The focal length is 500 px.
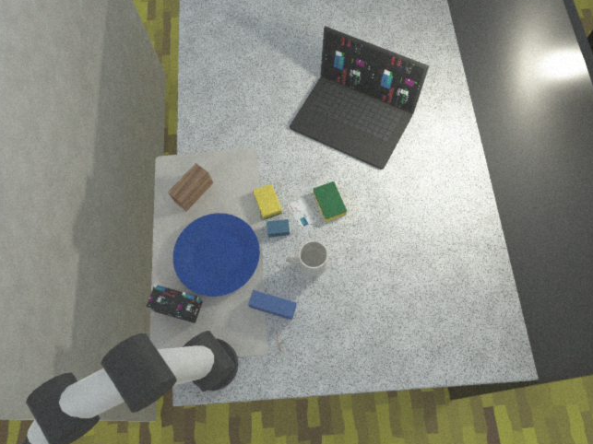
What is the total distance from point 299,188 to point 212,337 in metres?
0.52

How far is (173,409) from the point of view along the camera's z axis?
2.18 m

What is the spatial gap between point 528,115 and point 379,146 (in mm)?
440

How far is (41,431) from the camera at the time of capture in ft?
3.16

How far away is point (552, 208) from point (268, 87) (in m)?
0.93

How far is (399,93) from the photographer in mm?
1518

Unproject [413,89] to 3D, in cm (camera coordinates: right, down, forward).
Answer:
(34.1, -38.5, 148.0)

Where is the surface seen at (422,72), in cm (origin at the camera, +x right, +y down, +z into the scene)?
(35.0, -41.6, 141.1)

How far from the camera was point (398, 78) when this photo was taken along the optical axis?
4.835 ft

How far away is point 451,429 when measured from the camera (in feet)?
6.89

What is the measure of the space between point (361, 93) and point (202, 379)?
0.98 meters

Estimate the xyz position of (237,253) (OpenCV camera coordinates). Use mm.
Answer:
(-168, 90, 1427)

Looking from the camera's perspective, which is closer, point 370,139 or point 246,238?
point 246,238

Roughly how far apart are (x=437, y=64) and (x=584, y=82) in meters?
0.72

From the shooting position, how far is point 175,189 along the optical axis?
4.725 ft

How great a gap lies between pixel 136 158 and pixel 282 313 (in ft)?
4.00

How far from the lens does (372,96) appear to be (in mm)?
1587

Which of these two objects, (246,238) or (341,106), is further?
(341,106)

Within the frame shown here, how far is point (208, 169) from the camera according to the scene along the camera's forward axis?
1538mm

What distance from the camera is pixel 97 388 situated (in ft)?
3.07
